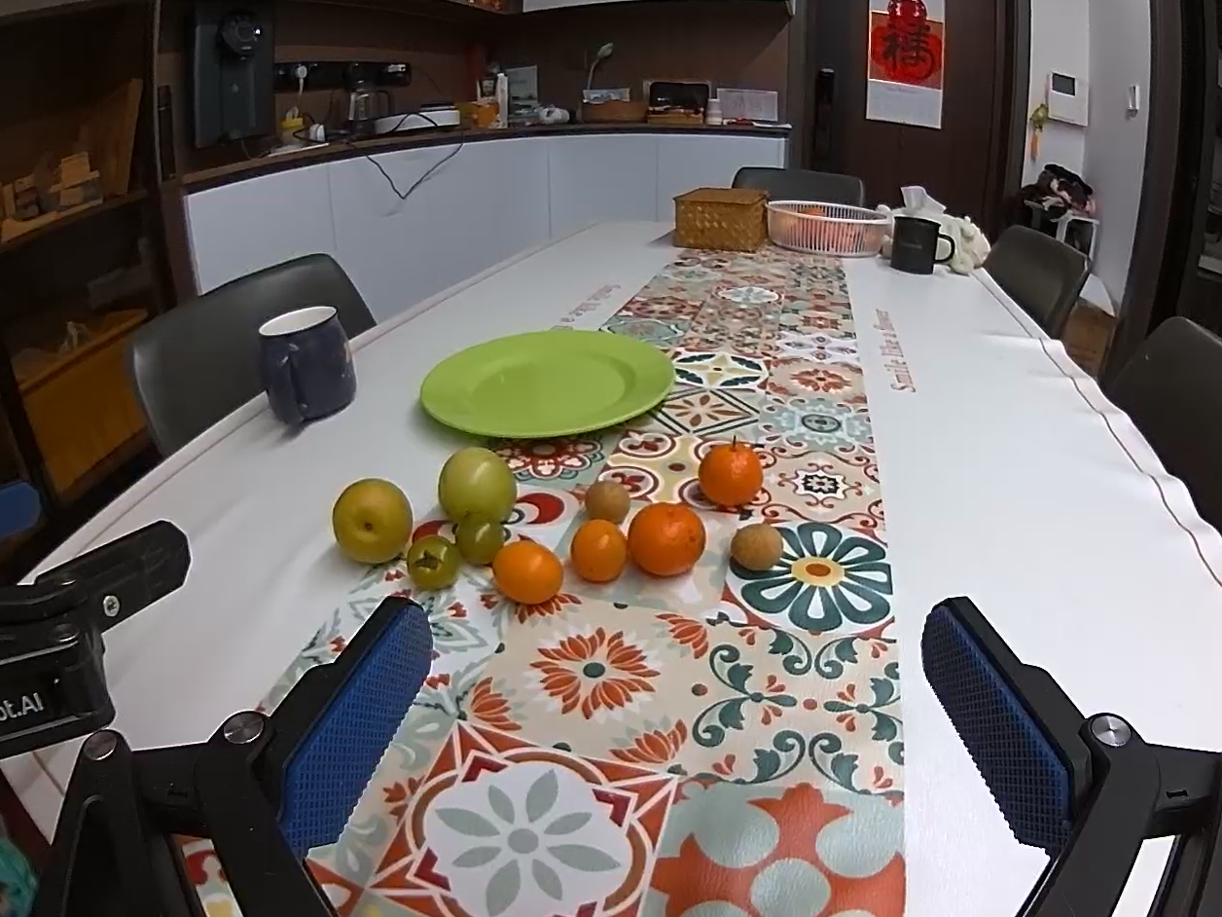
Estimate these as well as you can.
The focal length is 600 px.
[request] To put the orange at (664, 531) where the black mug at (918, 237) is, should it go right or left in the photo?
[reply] Right
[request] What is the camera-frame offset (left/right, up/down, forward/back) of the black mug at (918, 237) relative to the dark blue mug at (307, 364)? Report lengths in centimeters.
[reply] Right 74.8 cm; up 28.1 cm; forward 53.1 cm
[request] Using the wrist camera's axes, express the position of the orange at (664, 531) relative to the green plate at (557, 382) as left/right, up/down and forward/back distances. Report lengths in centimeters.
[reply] Right 10.0 cm; down 9.2 cm; back 22.4 cm
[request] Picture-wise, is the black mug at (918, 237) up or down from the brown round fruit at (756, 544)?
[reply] Up
